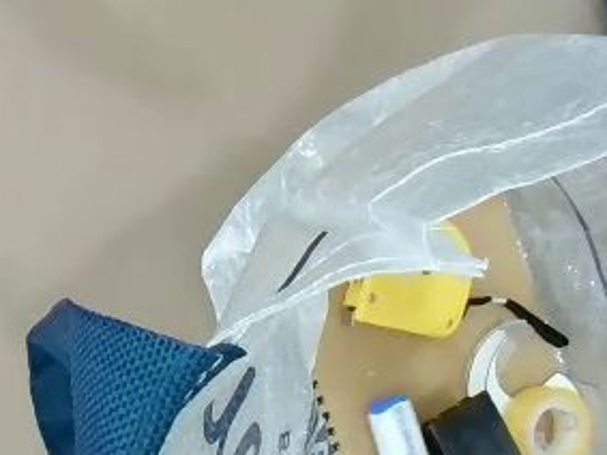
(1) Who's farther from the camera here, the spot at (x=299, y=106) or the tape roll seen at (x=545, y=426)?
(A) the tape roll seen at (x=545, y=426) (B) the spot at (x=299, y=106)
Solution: B
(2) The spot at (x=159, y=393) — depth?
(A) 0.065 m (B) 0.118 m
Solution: B
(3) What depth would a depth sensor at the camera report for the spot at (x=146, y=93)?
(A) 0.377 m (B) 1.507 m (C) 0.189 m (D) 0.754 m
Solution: A
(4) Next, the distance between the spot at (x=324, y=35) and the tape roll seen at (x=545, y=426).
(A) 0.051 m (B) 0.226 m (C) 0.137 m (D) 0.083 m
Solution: B
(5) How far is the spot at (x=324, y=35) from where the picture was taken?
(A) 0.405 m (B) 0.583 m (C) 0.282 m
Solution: A
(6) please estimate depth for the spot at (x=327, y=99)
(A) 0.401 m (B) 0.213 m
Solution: A
